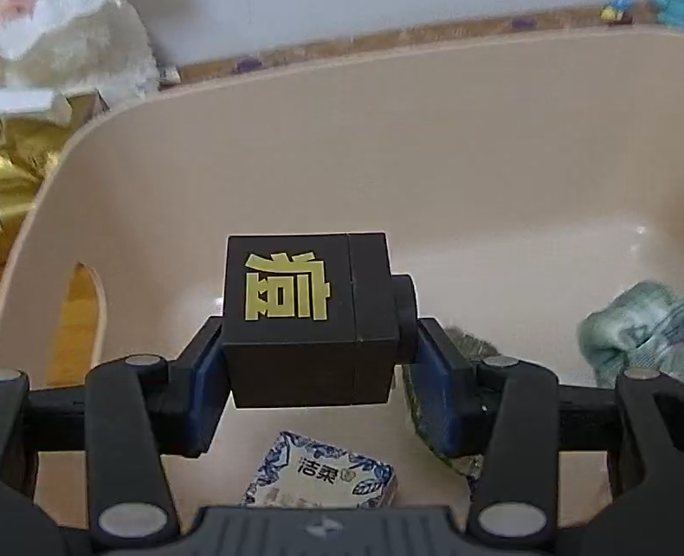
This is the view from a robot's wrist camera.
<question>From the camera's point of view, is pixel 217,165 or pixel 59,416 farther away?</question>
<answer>Pixel 217,165.</answer>
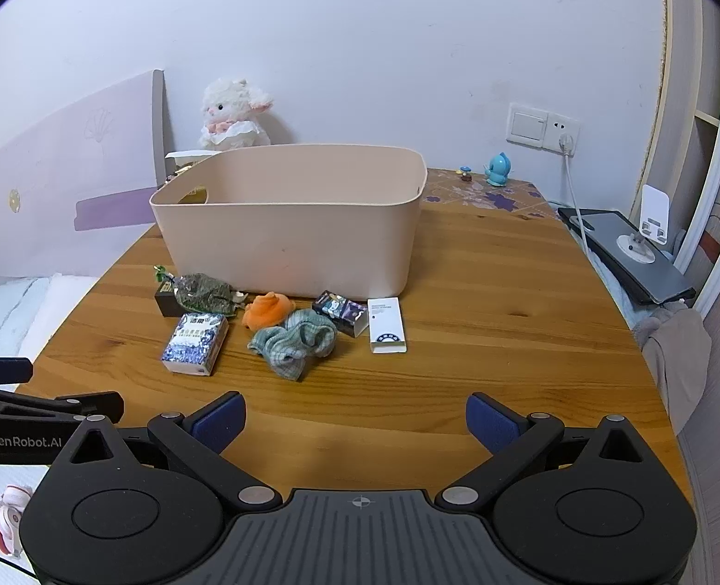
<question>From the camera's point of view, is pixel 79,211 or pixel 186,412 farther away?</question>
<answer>Pixel 79,211.</answer>
